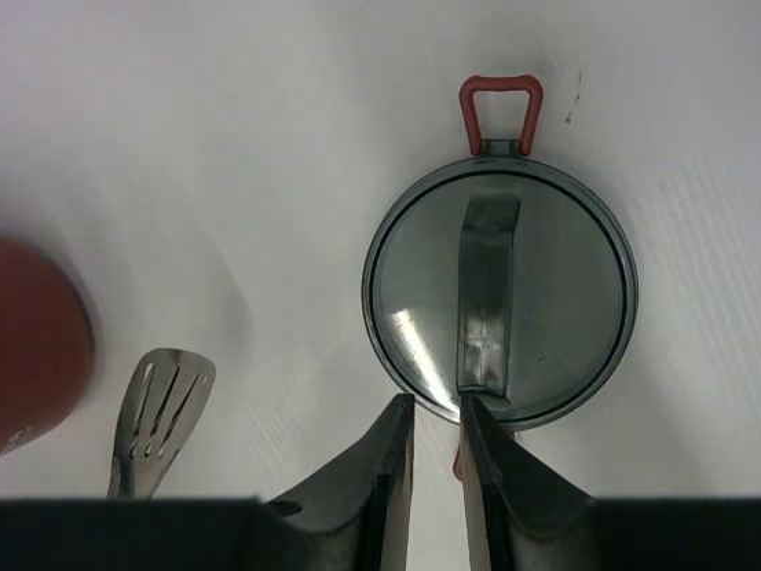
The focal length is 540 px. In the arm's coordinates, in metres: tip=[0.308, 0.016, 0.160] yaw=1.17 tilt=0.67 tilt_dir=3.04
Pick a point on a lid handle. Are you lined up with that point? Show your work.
Lid handle: pixel (478, 83)
Spot straight below the gripper: (488, 328)
Gap right in the image ≈ -0.010 m
Gap up in the image ≈ 0.109 m
Image right, in the arm's axes = (cos(yaw), sin(yaw)) = (cos(1.17), sin(1.17)) = (0.390, 0.921)
Image up, in the arm's axes = (-sin(yaw), cos(yaw)) = (-0.921, 0.390)
Move = gap right · image right + gap up · image up = -0.010 · (0.390, 0.921) + 0.109 · (-0.921, 0.390) = (-0.104, 0.033) m
Target = tip + move = (0.308, 0.016) + (-0.104, 0.033) = (0.204, 0.049) m
Length of the move = √((-0.104)² + 0.033²) = 0.109 m
Lined up (within 0.02 m)? 0.109 ≥ 0.02, so no
